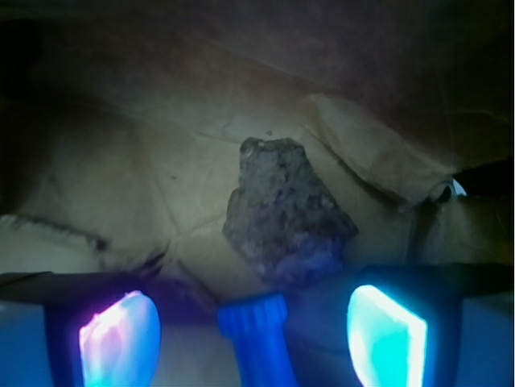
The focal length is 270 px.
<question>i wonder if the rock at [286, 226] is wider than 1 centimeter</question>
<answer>Yes</answer>
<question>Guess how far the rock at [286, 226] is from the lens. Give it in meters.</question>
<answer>Around 0.065 meters</answer>
